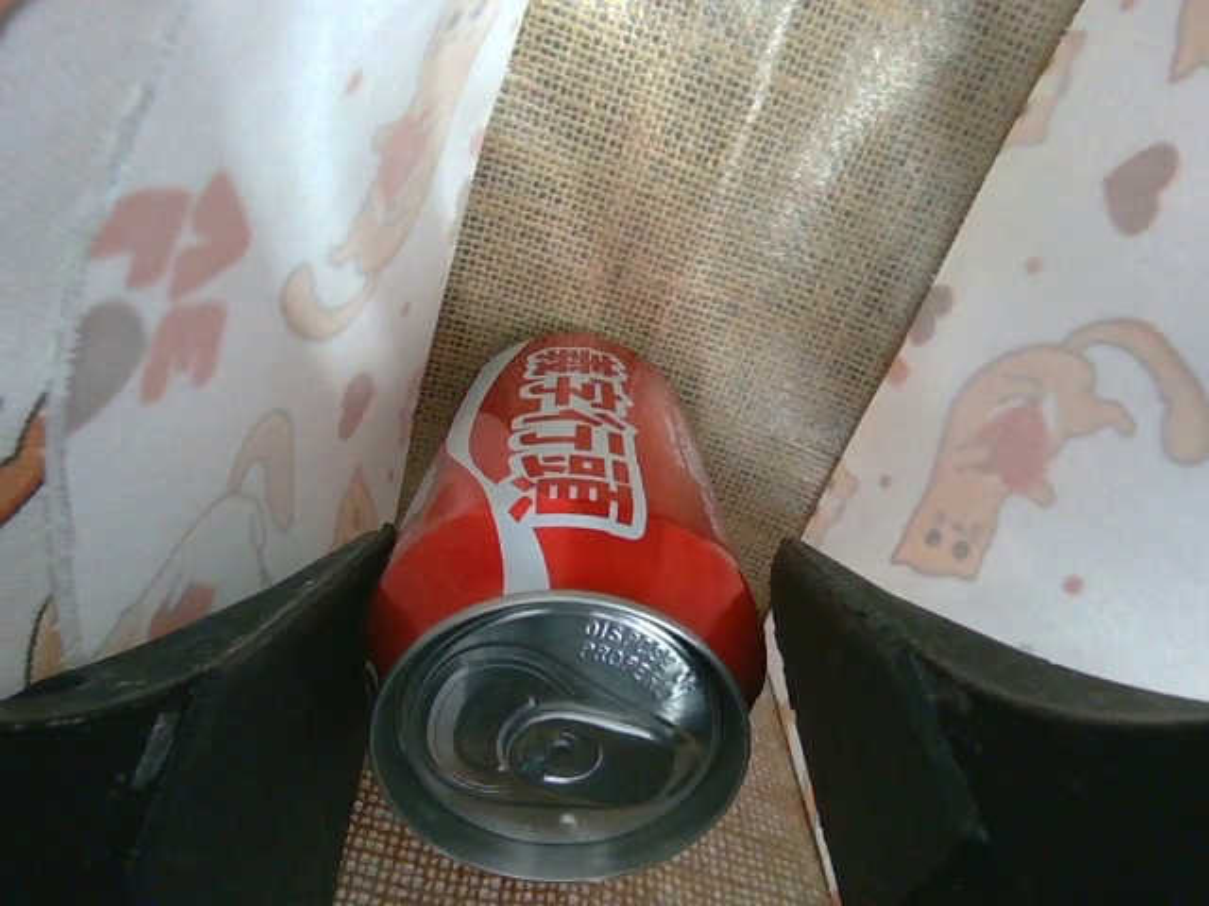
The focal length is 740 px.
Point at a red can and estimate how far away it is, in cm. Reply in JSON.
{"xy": [569, 640], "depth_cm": 9.6}
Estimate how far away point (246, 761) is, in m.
0.084
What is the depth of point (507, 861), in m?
0.106
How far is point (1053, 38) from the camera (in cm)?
16.4
